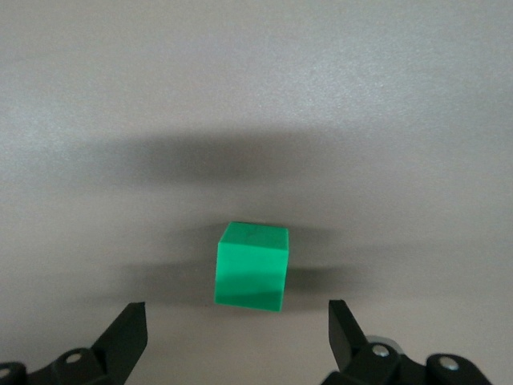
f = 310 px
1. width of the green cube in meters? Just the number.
0.03
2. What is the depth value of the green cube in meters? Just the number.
0.15
